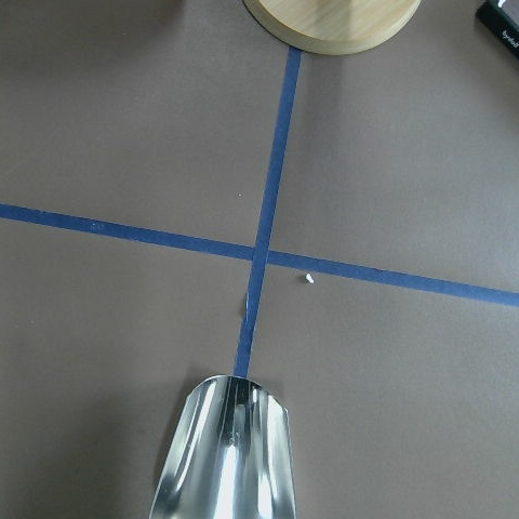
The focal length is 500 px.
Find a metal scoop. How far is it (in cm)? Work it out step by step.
Location: (228, 464)
Opposite edges: (171, 447), (289, 447)
Size in the image = 289 - 171 = 118 px
Real size ~ 8.2 cm
Depth = focal length * real size / size in the image = 500 * 8.2 / 118 = 34.7 cm
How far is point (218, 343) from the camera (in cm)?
36.0
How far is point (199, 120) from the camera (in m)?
0.368
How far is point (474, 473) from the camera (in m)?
0.365
